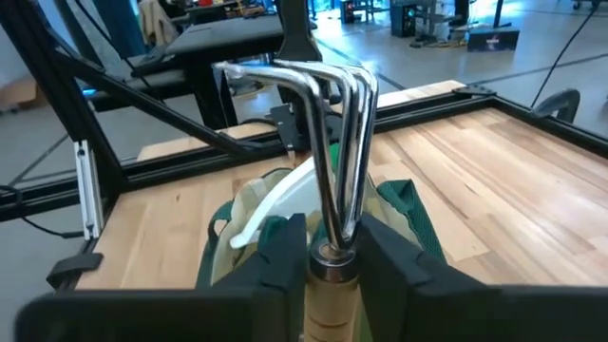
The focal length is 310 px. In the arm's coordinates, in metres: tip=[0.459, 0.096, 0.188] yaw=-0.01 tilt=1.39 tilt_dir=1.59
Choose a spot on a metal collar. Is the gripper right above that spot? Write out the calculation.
Metal collar: pixel (332, 271)
Spot straight below the gripper: (331, 223)
Offset right in the image ≈ -0.001 m
Offset up in the image ≈ -0.021 m
Image right, in the arm's axes = (cos(yaw), sin(yaw)) = (cos(-0.01), sin(-0.01)) = (1.000, -0.010)
Image up, in the arm's axes = (-sin(yaw), cos(yaw)) = (0.010, 1.000)
Move = offset right * image right + offset up * image up = -0.001 * (1.000, -0.010) + (-0.021) * (0.010, 1.000) = (-0.001, -0.021) m
Goal = tip + move = (0.459, 0.096) + (-0.001, -0.021) = (0.458, 0.075) m
Length of the move = sqrt((-0.001)^2 + (-0.021)^2) = 0.021 m
Lined up (within 0.02 m)? 0.021 >= 0.02, so no
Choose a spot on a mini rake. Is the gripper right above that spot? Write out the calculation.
Mini rake: pixel (320, 142)
Spot straight below the gripper: (331, 223)
Offset right in the image ≈ 0.000 m
Offset up in the image ≈ -0.007 m, ignoring height (the point only appears above the landing spot because of the viewpoint)
Image right, in the arm's axes = (cos(yaw), sin(yaw)) = (cos(-0.01), sin(-0.01)) = (1.000, -0.010)
Image up, in the arm's axes = (-sin(yaw), cos(yaw)) = (0.010, 1.000)
Move = offset right * image right + offset up * image up = 0.000 * (1.000, -0.010) + (-0.007) * (0.010, 1.000) = (0.000, -0.007) m
Goal = tip + move = (0.459, 0.096) + (0.000, -0.007) = (0.459, 0.089) m
Length of the move = sqrt(0.000^2 + (-0.007)^2) = 0.007 m
Lined up (within 0.02 m)? 0.007 < 0.02, so yes
